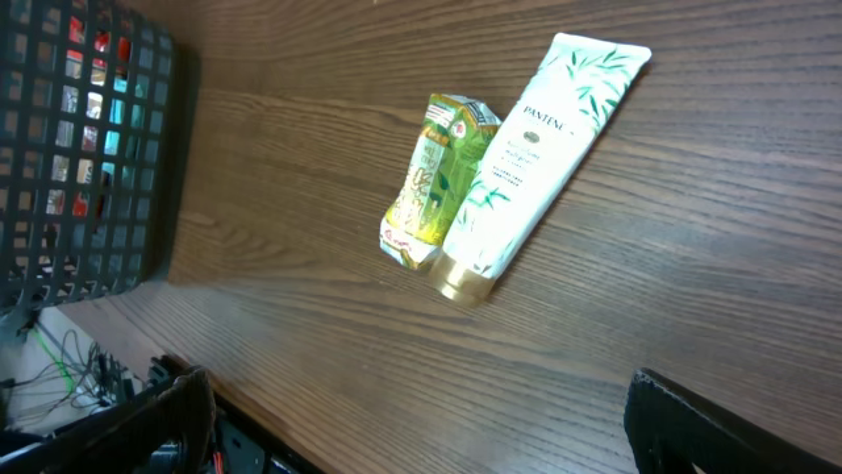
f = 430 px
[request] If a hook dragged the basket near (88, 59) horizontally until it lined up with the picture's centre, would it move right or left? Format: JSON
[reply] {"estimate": "right"}
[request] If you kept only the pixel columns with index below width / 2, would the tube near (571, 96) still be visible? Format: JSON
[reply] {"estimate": "no"}
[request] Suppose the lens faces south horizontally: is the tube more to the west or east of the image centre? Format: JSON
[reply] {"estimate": "west"}
